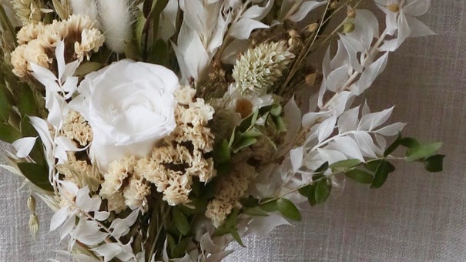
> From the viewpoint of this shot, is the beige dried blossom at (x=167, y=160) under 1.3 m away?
yes
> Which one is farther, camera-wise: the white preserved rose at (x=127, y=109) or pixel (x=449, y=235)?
pixel (x=449, y=235)
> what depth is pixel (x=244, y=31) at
0.901 m
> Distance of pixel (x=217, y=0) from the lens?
0.893 m
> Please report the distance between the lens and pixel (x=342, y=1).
0.931 m
